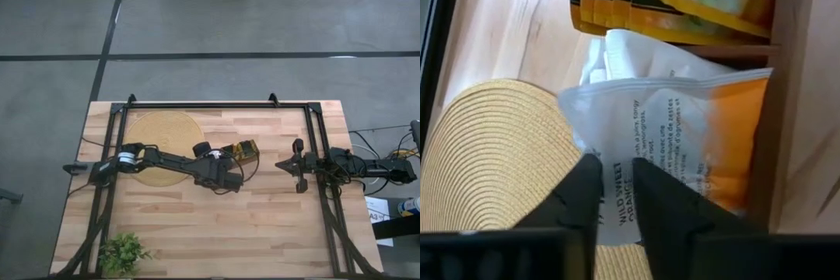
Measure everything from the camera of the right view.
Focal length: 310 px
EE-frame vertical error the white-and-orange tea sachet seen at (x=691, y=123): 1.7 centimeters up.
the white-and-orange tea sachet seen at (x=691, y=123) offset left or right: 2.5 centimeters to the right.
